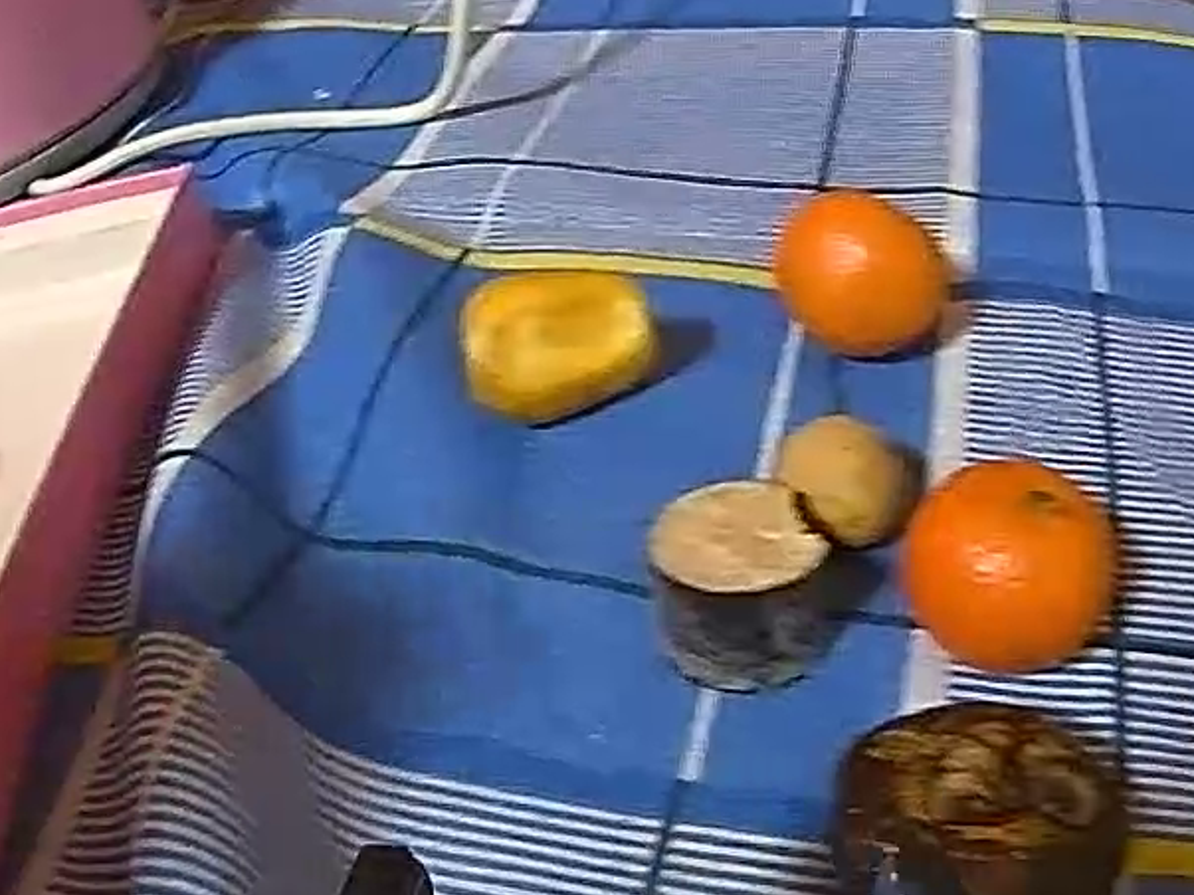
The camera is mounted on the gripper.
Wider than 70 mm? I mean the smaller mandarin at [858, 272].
no

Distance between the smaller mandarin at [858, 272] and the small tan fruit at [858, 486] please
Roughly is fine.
60 mm

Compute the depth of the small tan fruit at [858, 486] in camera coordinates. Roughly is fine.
235 mm

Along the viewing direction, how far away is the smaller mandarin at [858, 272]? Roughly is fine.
267 mm

